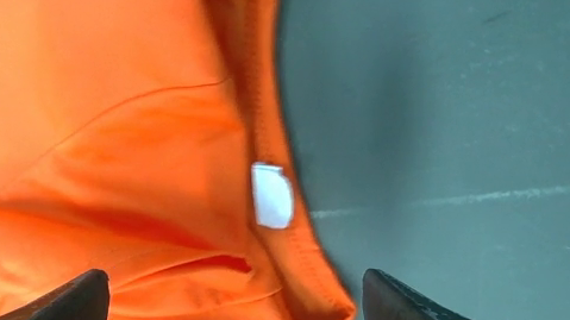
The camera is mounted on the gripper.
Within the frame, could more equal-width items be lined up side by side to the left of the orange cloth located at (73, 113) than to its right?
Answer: no
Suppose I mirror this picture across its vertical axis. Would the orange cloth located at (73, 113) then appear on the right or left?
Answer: right
